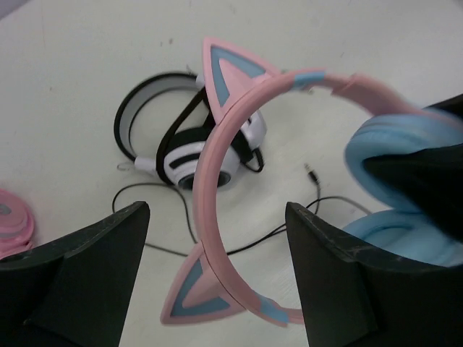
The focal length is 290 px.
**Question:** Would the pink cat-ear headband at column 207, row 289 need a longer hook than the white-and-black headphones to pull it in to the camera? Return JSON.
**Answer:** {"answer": "no"}

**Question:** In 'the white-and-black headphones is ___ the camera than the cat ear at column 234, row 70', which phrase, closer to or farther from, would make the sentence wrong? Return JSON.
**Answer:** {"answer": "closer to"}

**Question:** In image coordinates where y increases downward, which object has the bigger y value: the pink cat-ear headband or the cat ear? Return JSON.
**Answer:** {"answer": "the pink cat-ear headband"}

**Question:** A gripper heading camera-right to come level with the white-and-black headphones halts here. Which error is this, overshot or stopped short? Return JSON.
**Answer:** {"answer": "overshot"}

